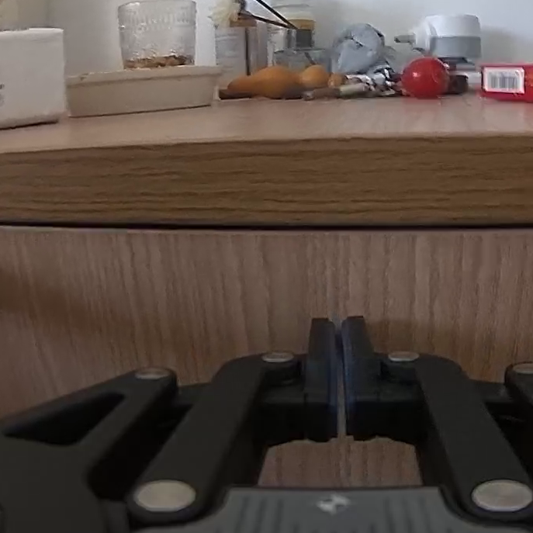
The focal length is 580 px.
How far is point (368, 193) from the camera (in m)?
0.159
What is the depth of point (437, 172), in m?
0.155
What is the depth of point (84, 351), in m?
0.193
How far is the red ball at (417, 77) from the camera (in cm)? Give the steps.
Physical span ≈ 3.4 cm
Endpoints: (400, 77), (449, 77)
Span in the image = 449 - 400 = 49 px
Distance from the camera = focal length × physical span / span in the image = 580 × 3.4 / 49 = 40.2 cm
